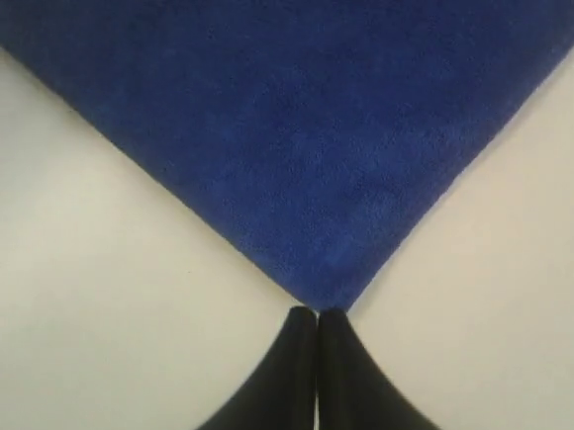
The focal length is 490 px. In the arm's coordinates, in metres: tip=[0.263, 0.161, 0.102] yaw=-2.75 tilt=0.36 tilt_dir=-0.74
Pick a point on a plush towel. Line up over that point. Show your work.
Plush towel: pixel (309, 124)
Spot straight below the gripper: (344, 281)
Error right in the picture: about -0.018 m
Error up in the picture: about 0.069 m
Picture right, in the arm's axes = (cos(yaw), sin(yaw)) = (cos(-2.75), sin(-2.75)) = (-0.924, -0.382)
Picture up, in the arm's axes = (-sin(yaw), cos(yaw)) = (0.382, -0.924)
Move = error right * picture right + error up * picture up = -0.018 * (-0.924, -0.382) + 0.069 * (0.382, -0.924) = (0.043, -0.057) m
Target = tip + move = (0.263, 0.161) + (0.043, -0.057) = (0.306, 0.104) m
Length of the move = sqrt(0.043^2 + (-0.057)^2) = 0.071 m
Already lined up (within 0.02 m)? 0.071 >= 0.02, so no
